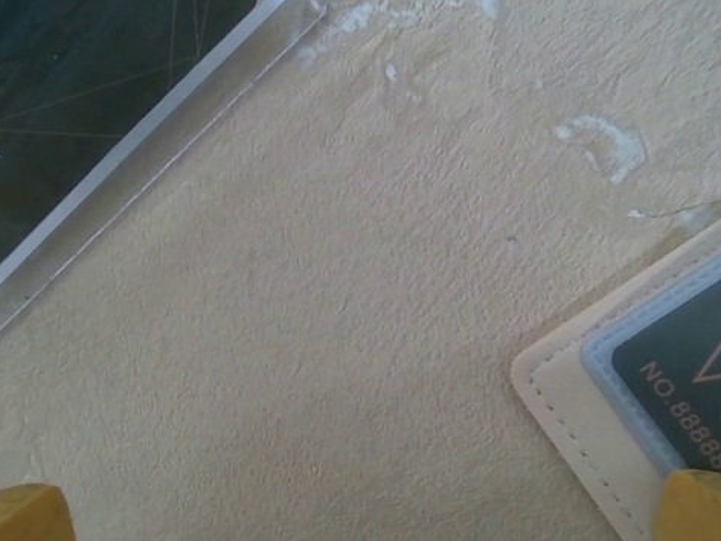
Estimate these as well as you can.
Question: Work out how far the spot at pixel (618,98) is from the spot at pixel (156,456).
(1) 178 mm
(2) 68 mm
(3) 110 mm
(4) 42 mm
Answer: (3)

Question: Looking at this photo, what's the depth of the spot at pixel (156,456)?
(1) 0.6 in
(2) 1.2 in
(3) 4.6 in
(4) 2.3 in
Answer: (3)

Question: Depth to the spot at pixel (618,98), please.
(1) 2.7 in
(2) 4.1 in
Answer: (2)

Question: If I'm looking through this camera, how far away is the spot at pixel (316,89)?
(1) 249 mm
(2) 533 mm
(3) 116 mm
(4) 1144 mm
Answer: (3)

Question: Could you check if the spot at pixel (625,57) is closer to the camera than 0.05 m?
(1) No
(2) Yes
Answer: (1)

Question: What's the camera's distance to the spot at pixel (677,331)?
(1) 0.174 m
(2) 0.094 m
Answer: (2)

